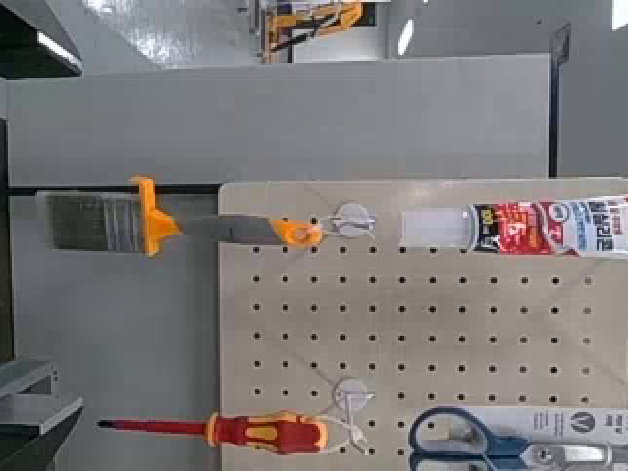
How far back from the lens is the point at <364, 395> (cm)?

42.0

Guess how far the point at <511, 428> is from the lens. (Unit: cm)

33.7

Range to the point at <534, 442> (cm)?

33.6

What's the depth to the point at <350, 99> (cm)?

46.4

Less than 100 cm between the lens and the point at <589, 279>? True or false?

true

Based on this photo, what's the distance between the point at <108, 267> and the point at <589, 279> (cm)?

49.5

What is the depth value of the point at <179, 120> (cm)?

47.0

